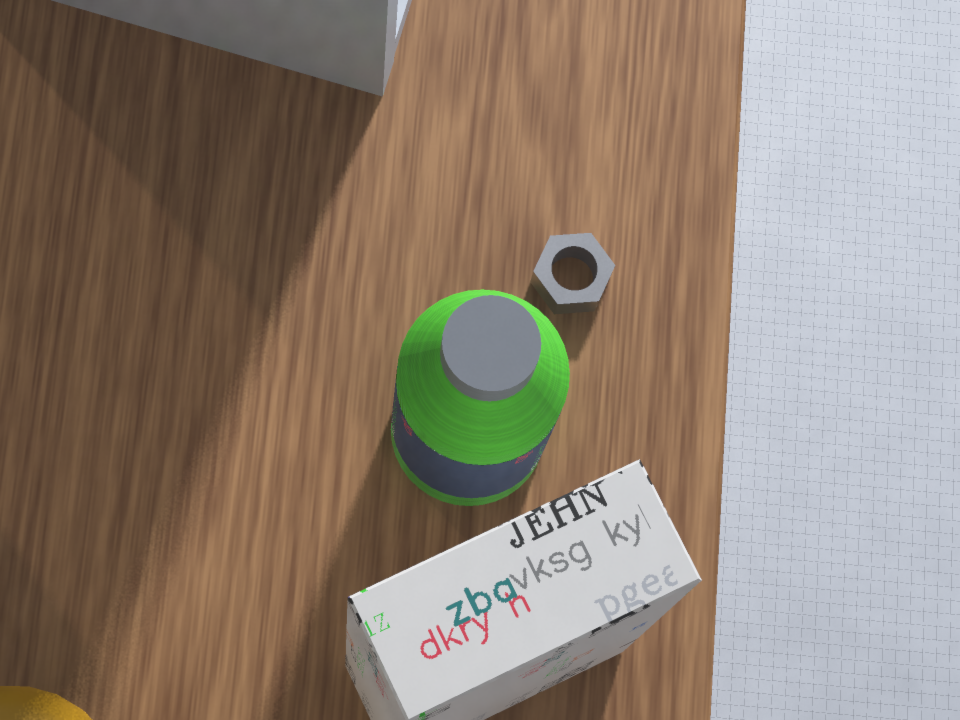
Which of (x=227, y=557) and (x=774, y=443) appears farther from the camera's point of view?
(x=774, y=443)

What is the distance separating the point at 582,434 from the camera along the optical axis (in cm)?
75.3

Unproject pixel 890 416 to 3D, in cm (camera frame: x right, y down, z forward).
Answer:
(32.1, 4.4, 164.8)

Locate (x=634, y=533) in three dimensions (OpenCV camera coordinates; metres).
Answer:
(0.042, 0.047, 0.575)

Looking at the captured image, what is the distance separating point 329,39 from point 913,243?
1024mm

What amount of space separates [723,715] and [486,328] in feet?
3.281

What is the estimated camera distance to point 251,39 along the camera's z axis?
763 millimetres

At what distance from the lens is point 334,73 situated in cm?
77.2

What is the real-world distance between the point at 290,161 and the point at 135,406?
0.107 m

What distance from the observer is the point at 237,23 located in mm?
753

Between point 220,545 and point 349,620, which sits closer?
point 349,620

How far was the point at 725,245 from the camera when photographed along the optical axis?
77.4 cm

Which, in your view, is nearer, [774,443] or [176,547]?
[176,547]

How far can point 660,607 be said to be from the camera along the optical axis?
0.601 m

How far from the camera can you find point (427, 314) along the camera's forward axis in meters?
0.671

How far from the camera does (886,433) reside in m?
1.644

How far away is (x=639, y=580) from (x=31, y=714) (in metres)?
0.210
